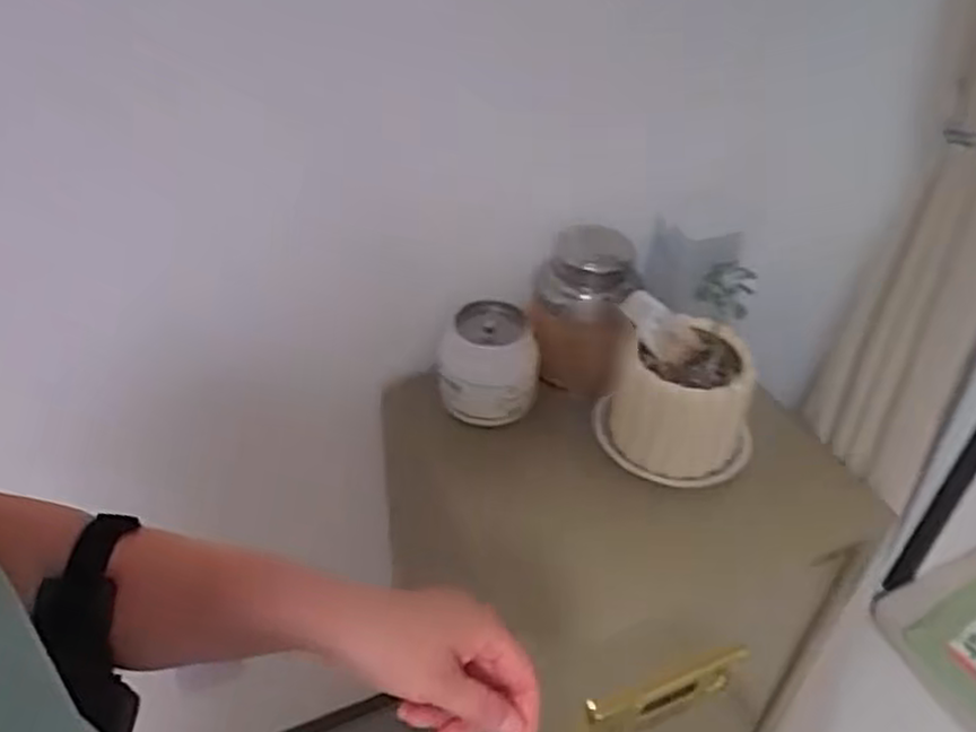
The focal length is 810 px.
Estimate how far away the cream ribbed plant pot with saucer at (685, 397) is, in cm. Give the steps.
Edges: (680, 314), (680, 487)
True size ≈ 18.6 cm
Size in the image = 487 − 314 = 173 px
Distance = focal length × true size / size in the image = 810 × 18.6 / 173 = 87.1 cm
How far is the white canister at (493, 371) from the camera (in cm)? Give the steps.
Edges: (487, 299), (487, 426)
True size ≈ 14.5 cm
Size in the image = 426 − 299 = 127 px
Distance = focal length × true size / size in the image = 810 × 14.5 / 127 = 92.5 cm
